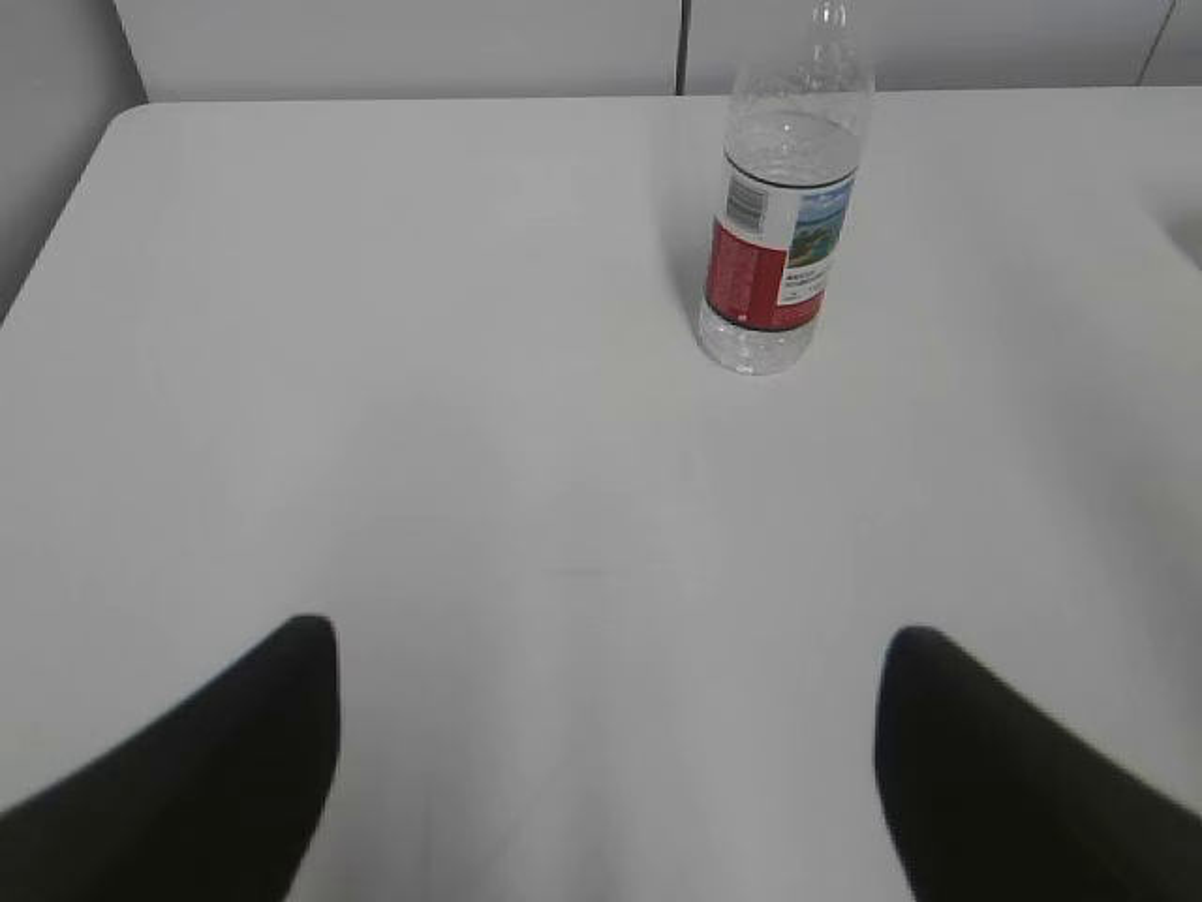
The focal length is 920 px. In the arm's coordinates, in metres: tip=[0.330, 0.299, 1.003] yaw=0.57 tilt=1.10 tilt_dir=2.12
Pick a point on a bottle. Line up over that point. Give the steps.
Bottle: pixel (784, 209)
Going straight down, the gripper lands: below the image
Gap right in the image ≈ 0.083 m
Gap up in the image ≈ 0.297 m
Image right, in the arm's axes = (cos(yaw), sin(yaw)) = (cos(0.57), sin(0.57)) = (0.842, 0.540)
Image up, in the arm's axes = (-sin(yaw), cos(yaw)) = (-0.540, 0.842)
Move = gap right · image right + gap up · image up = 0.083 · (0.842, 0.540) + 0.297 · (-0.540, 0.842) = (-0.090, 0.295) m
New position = tip + move = (0.330, 0.299) + (-0.090, 0.295) = (0.240, 0.594) m
Length of the move = √((-0.090)² + 0.295²) = 0.308 m
Lined up already (within 0.02 m)? 0.308 ≥ 0.02, so no
